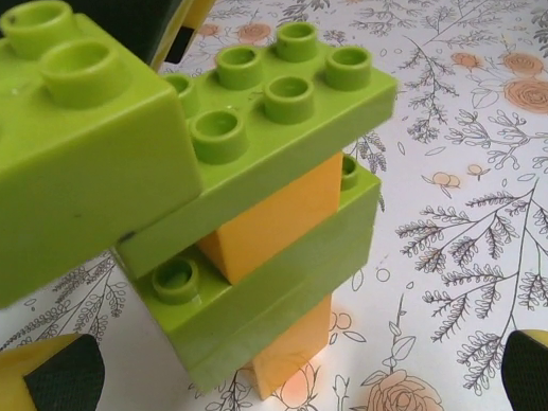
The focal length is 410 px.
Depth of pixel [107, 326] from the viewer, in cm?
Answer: 16.7
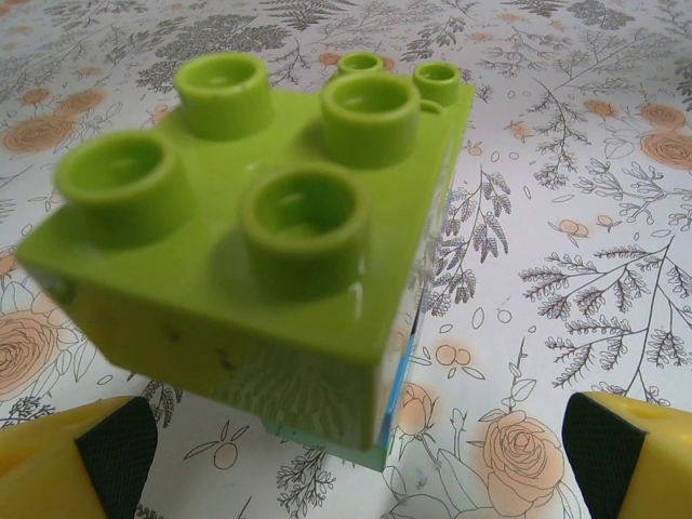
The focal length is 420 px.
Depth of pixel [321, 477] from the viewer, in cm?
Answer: 13.6
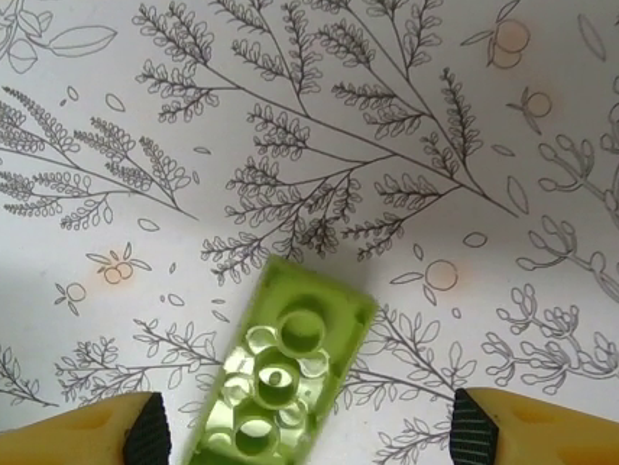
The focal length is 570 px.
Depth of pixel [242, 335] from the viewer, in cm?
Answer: 15.1
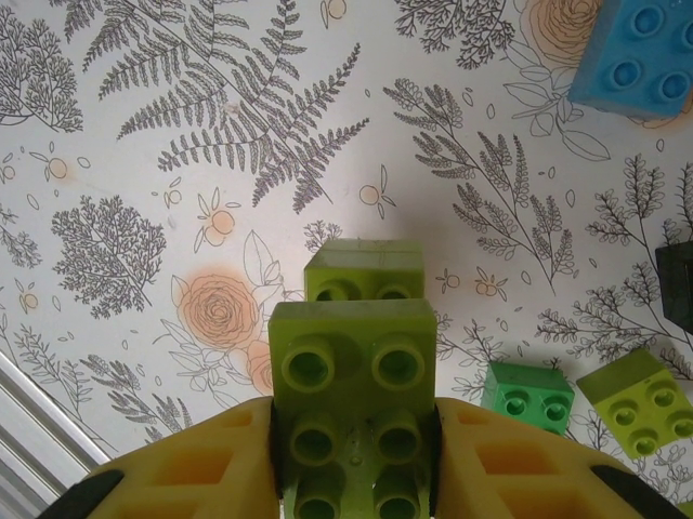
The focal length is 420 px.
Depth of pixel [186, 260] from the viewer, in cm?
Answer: 19.7
